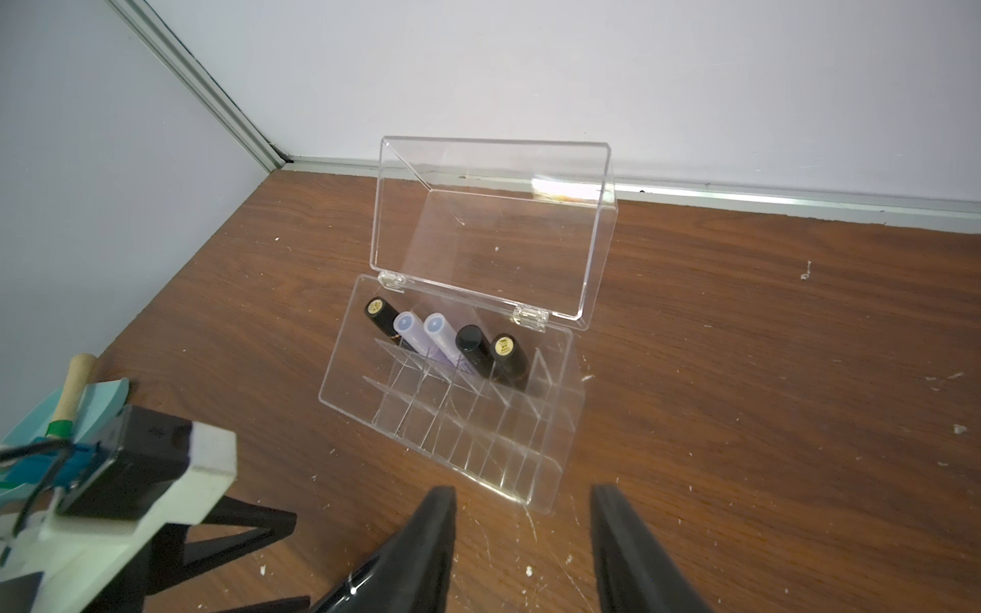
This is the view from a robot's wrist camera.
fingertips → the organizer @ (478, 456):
19.7 centimeters
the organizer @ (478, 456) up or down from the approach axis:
down
